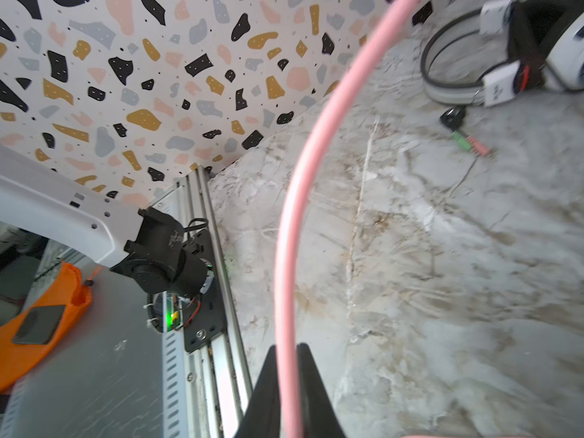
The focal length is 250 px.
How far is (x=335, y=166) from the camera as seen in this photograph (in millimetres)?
430

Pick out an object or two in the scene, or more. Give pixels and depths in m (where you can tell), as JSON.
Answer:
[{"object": "tabletop", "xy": [475, 265], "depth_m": 0.270}, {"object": "pink cable", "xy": [299, 197]}]

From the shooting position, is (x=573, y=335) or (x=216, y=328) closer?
(x=573, y=335)

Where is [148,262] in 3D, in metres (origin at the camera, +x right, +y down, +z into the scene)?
(-0.177, 0.050, 0.300)

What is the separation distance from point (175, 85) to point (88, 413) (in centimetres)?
56.1

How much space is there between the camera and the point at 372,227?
0.342 meters

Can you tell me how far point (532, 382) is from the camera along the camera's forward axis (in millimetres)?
210

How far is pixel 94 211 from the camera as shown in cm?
26.1

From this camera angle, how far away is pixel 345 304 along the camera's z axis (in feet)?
1.000

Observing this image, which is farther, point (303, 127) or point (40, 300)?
point (40, 300)

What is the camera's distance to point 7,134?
1.483 ft

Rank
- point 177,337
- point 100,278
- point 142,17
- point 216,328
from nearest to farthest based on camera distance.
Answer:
point 216,328, point 177,337, point 142,17, point 100,278

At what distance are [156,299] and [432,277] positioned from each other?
43.9 cm

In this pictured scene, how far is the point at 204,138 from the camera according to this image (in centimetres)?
59.1

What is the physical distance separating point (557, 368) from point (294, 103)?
0.604 meters

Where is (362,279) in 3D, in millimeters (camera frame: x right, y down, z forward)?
(89, 72, 312)

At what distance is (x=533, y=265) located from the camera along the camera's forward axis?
250mm

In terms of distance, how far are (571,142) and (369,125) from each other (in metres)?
0.255
